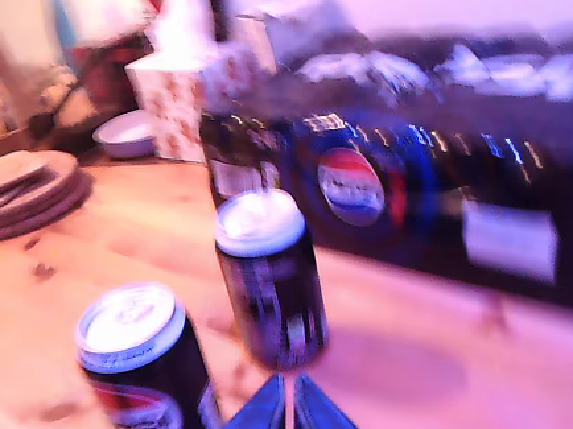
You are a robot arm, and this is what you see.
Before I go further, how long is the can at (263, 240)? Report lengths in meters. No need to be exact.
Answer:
0.13
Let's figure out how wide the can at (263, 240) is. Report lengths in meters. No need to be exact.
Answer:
0.06
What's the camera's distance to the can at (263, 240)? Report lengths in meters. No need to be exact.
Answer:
0.37
